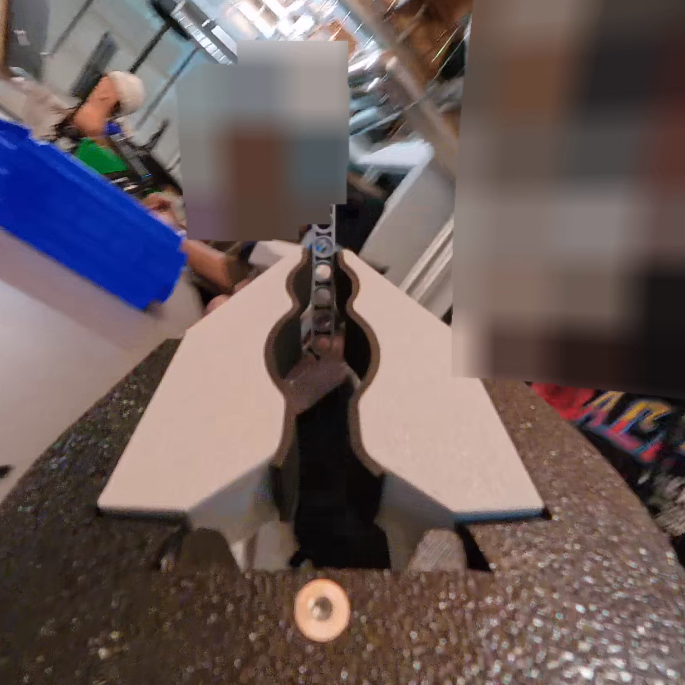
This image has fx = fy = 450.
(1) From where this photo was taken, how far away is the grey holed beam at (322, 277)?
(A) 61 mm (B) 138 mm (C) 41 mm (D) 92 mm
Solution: (B)
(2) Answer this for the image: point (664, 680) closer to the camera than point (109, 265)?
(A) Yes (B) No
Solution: (A)
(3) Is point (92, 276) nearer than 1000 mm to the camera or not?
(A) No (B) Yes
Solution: (B)
